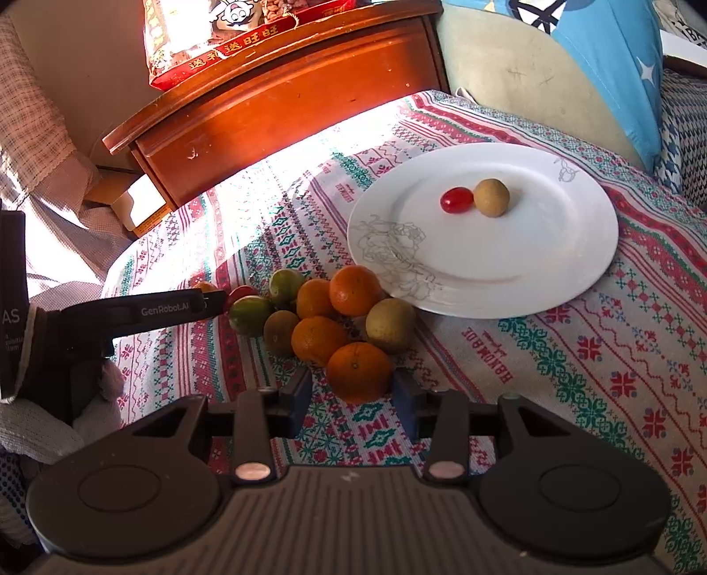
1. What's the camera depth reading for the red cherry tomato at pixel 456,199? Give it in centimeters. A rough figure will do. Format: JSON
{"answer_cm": 22}
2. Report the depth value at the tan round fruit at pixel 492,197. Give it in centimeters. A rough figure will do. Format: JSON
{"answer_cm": 21}
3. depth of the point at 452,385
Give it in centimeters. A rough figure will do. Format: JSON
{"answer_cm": 15}
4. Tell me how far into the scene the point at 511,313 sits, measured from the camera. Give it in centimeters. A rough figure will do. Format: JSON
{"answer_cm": 15}
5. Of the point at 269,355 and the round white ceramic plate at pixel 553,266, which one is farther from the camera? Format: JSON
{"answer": "point at 269,355"}
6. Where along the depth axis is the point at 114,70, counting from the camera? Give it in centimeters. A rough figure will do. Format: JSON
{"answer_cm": 49}
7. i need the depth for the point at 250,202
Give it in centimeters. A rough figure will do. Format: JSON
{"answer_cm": 36}
